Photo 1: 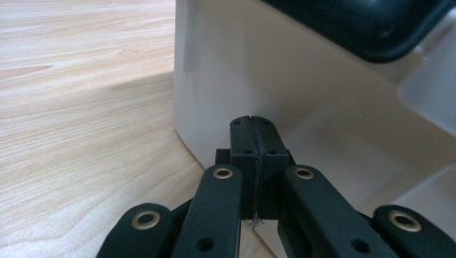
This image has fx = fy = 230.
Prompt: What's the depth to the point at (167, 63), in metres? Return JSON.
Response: {"value_m": 0.257}

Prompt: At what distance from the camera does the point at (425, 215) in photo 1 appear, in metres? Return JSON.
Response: {"value_m": 0.065}

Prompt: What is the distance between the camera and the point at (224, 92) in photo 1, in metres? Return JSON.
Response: {"value_m": 0.120}

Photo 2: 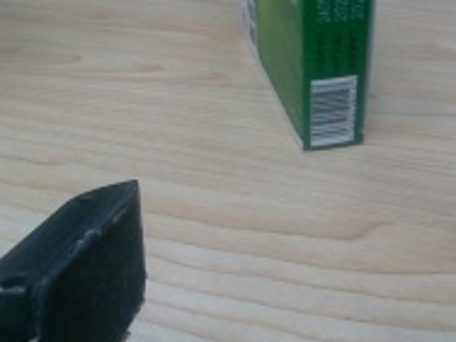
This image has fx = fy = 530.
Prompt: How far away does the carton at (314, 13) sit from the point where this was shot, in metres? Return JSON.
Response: {"value_m": 0.190}

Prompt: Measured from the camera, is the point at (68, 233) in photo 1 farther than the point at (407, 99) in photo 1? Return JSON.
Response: {"value": true}

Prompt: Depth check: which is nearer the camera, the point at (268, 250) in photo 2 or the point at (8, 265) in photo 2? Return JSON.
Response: {"value": "point at (8, 265) in photo 2"}

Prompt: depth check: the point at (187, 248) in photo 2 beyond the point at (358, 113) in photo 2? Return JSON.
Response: {"value": false}

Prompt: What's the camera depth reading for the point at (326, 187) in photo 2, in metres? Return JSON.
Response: {"value_m": 0.205}

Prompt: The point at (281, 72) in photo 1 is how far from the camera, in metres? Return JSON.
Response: {"value_m": 0.086}

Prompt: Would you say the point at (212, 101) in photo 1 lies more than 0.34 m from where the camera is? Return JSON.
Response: {"value": false}

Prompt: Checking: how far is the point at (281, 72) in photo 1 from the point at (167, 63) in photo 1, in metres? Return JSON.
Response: {"value_m": 0.198}

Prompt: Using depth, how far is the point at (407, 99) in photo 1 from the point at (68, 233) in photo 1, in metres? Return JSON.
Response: {"value_m": 0.159}

